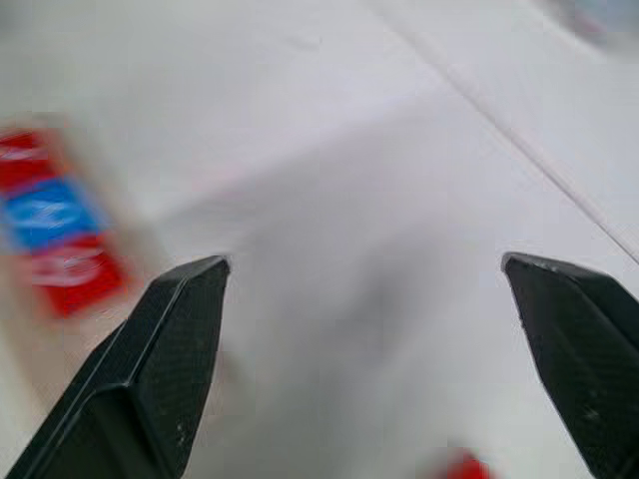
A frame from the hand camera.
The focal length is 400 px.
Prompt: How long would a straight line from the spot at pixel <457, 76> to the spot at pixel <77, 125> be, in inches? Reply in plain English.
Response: The Euclidean distance from the spot at pixel <457, 76> to the spot at pixel <77, 125> measures 10.0 inches.

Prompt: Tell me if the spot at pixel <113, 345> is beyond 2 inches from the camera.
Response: Yes

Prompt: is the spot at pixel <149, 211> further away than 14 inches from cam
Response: No

